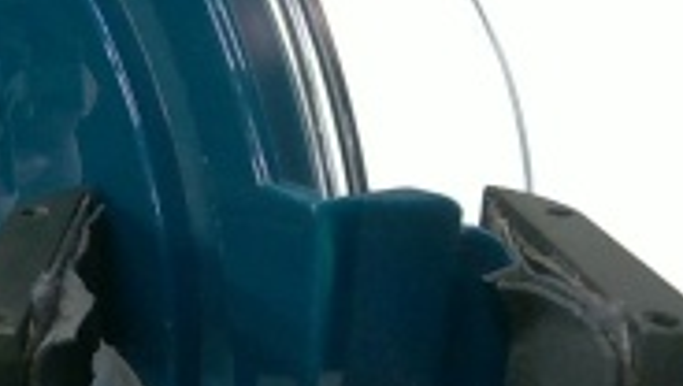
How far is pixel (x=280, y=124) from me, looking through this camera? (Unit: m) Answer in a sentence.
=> Looking through the camera, pixel (x=280, y=124) is about 0.076 m away.
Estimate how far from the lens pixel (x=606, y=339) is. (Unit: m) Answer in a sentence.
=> The z-distance from the camera to pixel (x=606, y=339) is 0.072 m.
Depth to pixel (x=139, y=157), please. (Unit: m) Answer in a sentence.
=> Pixel (x=139, y=157) is at a depth of 0.085 m.
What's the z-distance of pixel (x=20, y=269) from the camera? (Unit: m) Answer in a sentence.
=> The estimated depth of pixel (x=20, y=269) from the camera is 0.071 m.
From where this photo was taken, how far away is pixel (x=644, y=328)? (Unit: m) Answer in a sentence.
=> The distance between the lens and pixel (x=644, y=328) is 0.069 m.
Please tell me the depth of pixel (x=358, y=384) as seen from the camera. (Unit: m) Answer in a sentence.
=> From the viewpoint of this photo, pixel (x=358, y=384) is 0.074 m away.
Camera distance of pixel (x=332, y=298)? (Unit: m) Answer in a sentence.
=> The range from the camera to pixel (x=332, y=298) is 0.071 m.
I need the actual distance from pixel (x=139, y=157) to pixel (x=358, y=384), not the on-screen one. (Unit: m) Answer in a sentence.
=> The distance separating pixel (x=139, y=157) and pixel (x=358, y=384) is roughly 0.033 m.
